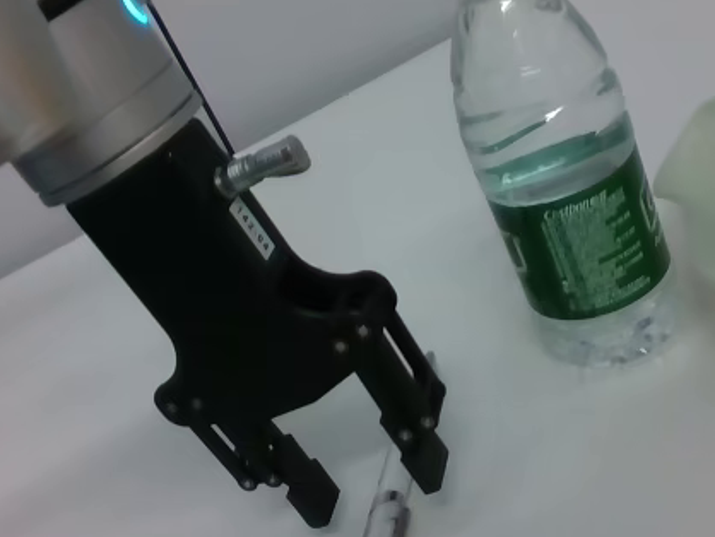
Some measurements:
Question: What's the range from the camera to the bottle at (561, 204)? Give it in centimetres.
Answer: The camera is 36.5 centimetres from the bottle at (561, 204).

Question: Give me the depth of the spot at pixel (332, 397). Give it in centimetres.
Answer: Estimated at 47.0 centimetres.

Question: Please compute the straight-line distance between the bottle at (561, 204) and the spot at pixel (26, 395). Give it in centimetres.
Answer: Estimated: 36.1 centimetres.

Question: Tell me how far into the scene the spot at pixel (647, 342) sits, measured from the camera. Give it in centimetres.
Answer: Looks like 39.8 centimetres.

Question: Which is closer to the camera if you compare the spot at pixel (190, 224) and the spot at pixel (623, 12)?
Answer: It looks like the spot at pixel (190, 224) is nearer.

